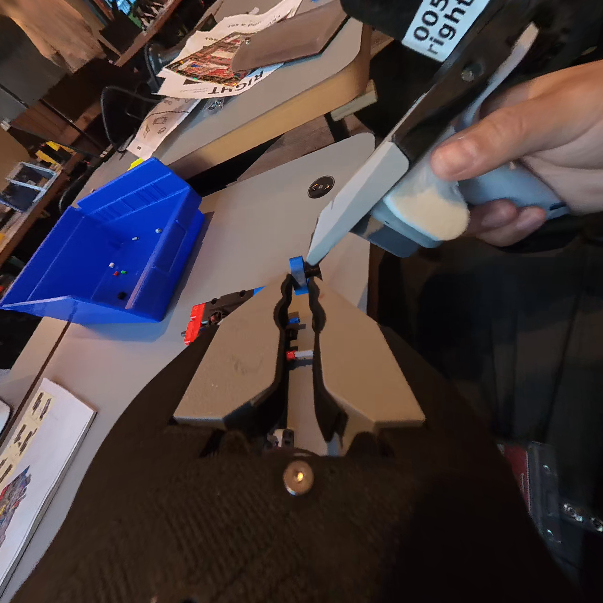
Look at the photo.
Query: In this picture, how far from the camera is pixel 78,324? Answer in a sentence.
Result: In this image, the depth of pixel 78,324 is roughly 468 mm.
Query: Which one is farther, camera-wise: pixel 442,29 or pixel 106,9? Answer in a sentence.
Result: Between pixel 442,29 and pixel 106,9, the one lying at greater depth is pixel 106,9.
Query: I want to know how far pixel 29,223 is from the camera. Answer in a sentence.
Result: Seen from the camera, pixel 29,223 lies at a depth of 1332 mm.
